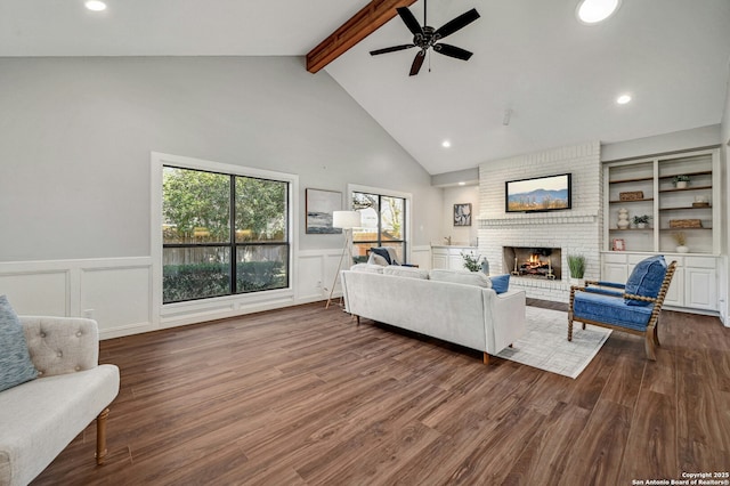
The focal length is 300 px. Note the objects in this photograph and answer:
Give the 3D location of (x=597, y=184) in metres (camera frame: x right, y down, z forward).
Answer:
(4.07, -1.03, 5.31)

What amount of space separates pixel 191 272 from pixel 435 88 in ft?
15.8

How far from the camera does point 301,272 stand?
17.3ft

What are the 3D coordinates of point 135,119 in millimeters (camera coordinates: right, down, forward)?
(-2757, -1484, 3635)

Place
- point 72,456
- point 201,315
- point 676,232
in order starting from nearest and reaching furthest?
point 72,456
point 201,315
point 676,232

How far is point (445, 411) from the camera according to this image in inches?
82.3

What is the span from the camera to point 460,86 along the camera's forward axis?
499 cm

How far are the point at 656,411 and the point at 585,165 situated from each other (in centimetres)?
464

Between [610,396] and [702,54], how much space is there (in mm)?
4301

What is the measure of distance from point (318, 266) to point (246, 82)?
3.14m

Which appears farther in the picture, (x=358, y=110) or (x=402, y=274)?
(x=358, y=110)

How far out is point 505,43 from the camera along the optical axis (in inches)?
163

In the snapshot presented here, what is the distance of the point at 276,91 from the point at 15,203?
11.3 feet

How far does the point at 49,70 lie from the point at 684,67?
7362 mm

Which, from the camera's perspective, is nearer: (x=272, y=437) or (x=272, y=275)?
(x=272, y=437)

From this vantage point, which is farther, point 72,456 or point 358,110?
point 358,110

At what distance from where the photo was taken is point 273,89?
486 cm

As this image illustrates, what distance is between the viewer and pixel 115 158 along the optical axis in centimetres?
352

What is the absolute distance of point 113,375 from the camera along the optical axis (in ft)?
5.34

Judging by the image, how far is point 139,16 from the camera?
288 cm

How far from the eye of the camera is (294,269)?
16.9ft

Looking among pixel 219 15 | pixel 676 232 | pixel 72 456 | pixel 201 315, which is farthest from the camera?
pixel 676 232

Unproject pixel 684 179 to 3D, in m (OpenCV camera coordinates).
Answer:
(5.13, -1.02, 4.86)
